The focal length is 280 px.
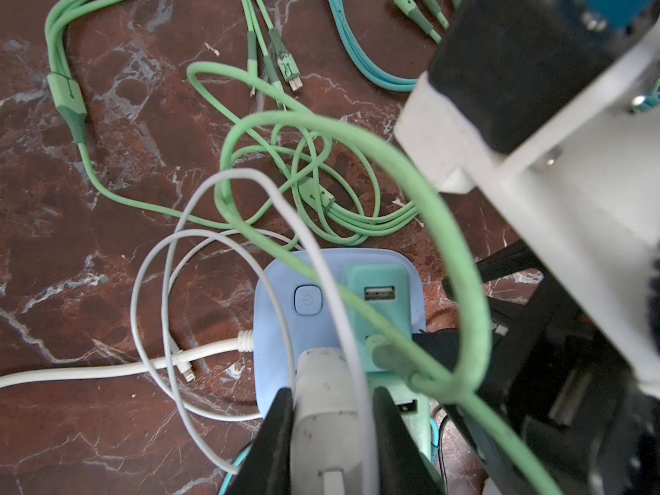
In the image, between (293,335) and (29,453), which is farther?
(29,453)

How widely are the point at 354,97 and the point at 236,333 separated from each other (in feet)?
0.557

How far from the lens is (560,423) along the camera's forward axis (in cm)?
6.3

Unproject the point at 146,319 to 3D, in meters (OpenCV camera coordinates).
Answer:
(-0.120, 0.044, 0.185)

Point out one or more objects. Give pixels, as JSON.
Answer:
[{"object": "teal plug", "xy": [375, 295]}, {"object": "thin white cable", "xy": [172, 238]}, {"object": "green cable", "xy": [436, 205]}, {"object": "white plug", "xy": [319, 372]}]

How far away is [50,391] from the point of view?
18.2cm

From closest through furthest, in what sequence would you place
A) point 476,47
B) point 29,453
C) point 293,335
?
point 476,47, point 293,335, point 29,453

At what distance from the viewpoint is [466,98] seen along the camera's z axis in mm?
65

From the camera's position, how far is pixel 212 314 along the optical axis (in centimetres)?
18.6

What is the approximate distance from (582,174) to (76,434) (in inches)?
11.13

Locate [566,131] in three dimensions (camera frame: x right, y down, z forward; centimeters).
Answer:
(4.7, -2.2, 5.4)

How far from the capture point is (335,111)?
0.191 m

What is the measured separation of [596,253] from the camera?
0.061 metres

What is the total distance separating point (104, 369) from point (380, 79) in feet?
0.826

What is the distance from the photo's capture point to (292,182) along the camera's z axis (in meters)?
0.180

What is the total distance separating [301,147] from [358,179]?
0.044m

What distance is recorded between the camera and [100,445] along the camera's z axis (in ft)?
0.598

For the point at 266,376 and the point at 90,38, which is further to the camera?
the point at 90,38
